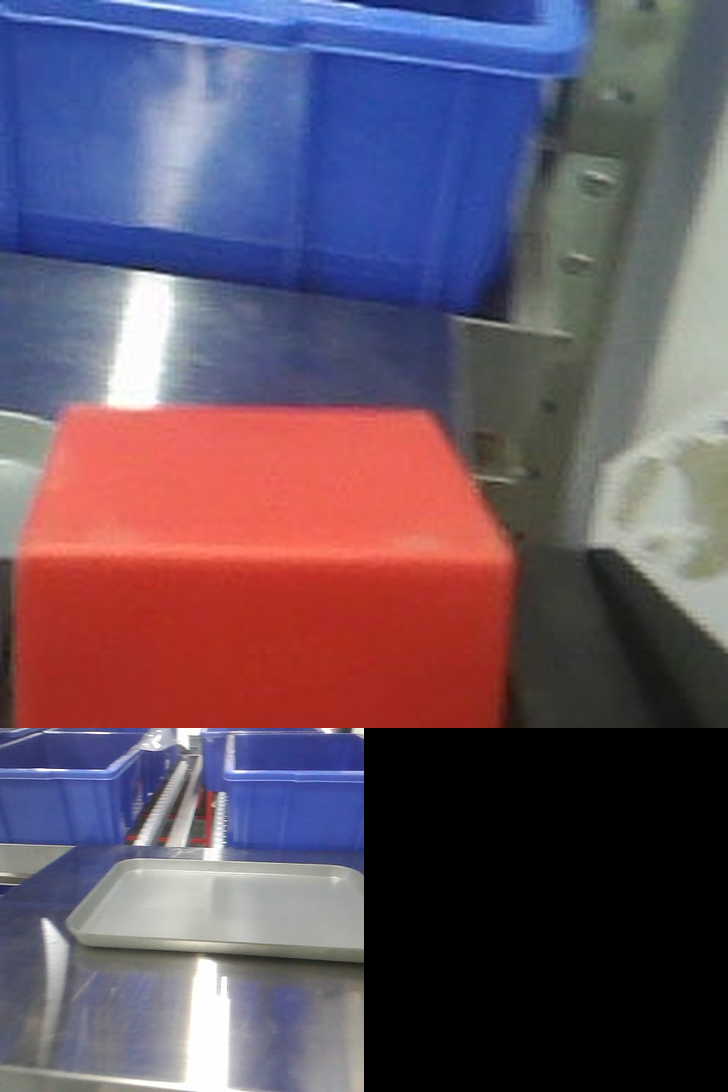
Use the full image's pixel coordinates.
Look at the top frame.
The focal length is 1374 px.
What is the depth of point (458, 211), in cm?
60.9
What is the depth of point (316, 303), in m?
0.62
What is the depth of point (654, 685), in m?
0.09
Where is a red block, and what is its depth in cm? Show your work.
Pixel: (258, 685)
Opposite edges: (17, 696), (502, 696)
Size in pixels = 502 − 17 = 485 px
Real size ≈ 3.2 cm
Distance = focal length × real size ÷ size in pixels = 1374 × 3.2 ÷ 485 = 9.1 cm
